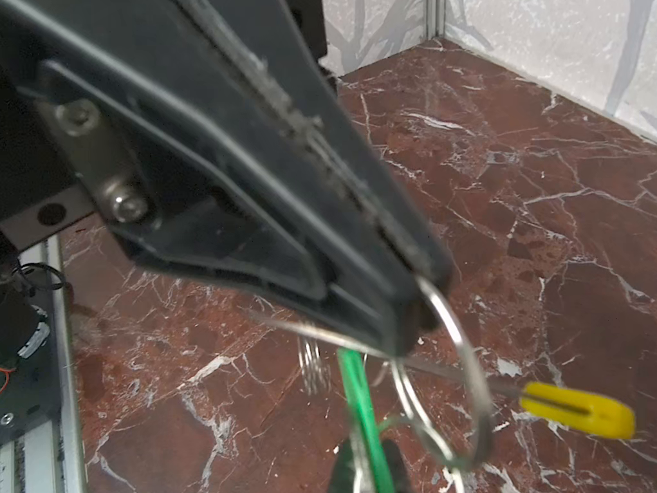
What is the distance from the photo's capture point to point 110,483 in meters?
0.38

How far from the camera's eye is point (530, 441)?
0.34 meters

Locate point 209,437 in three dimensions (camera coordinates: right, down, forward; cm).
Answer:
(-9.7, 14.7, 38.4)

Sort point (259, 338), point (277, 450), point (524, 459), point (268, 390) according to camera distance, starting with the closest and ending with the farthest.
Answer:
point (524, 459) < point (277, 450) < point (268, 390) < point (259, 338)

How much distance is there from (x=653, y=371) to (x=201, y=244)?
407mm

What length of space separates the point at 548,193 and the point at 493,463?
0.30 metres

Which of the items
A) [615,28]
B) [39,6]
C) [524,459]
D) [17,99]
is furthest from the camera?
[615,28]

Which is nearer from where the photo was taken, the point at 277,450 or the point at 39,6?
the point at 39,6

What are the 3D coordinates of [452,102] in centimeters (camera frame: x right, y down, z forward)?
(19.5, -21.3, 65.5)

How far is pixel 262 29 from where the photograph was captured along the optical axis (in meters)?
0.07

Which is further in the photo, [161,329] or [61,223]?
[161,329]

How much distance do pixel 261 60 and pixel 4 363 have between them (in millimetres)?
491

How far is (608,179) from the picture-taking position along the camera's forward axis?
0.50m

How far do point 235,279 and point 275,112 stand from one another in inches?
1.40

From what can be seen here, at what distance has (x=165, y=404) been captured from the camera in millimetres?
410

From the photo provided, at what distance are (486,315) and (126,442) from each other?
0.33 meters

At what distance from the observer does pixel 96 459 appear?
39.0cm

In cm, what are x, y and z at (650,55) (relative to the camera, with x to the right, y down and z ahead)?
(42.4, -23.5, 52.1)

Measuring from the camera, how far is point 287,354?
0.42 m

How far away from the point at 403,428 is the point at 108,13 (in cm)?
35.3

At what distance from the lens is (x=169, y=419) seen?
1.315 feet

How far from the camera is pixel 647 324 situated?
1.236 ft

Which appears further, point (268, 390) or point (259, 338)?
point (259, 338)
